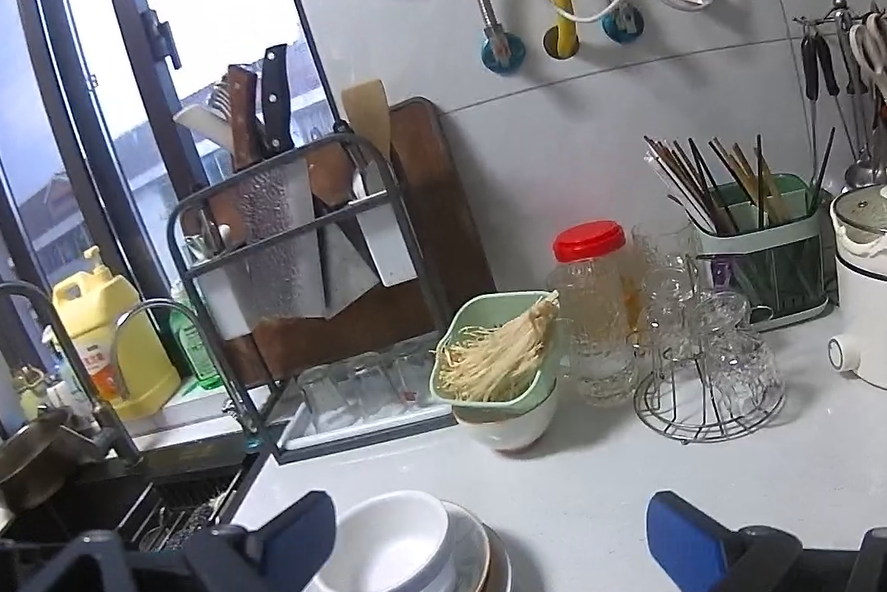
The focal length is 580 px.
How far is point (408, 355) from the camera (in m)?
0.765
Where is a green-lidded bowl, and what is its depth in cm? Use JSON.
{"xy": [484, 311], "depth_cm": 66.0}
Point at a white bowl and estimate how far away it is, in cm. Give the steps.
Pixel: (511, 432)
Edge pixels: (467, 433), (555, 414)
Apparent size = √((555 - 467)² + (433 - 414)²) = 90 px
True size ≈ 9.4 cm
Distance from the camera = focal length × true size / apparent size = 580 × 9.4 / 90 = 60.6 cm
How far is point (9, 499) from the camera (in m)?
0.845
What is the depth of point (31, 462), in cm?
86.1
